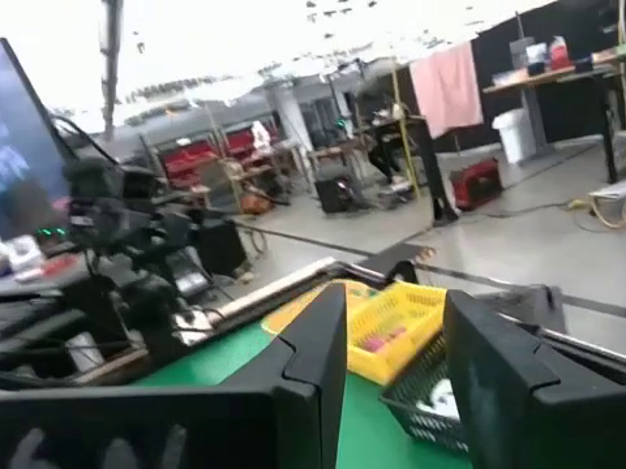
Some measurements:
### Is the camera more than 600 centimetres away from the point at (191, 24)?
no

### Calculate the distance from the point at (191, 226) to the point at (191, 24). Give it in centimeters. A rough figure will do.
441

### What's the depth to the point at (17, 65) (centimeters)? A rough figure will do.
111

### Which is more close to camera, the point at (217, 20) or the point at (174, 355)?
point at (174, 355)

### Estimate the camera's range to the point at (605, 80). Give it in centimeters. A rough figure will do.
274

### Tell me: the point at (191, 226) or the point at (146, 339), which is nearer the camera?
point at (191, 226)

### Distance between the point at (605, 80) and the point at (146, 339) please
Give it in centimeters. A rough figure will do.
330

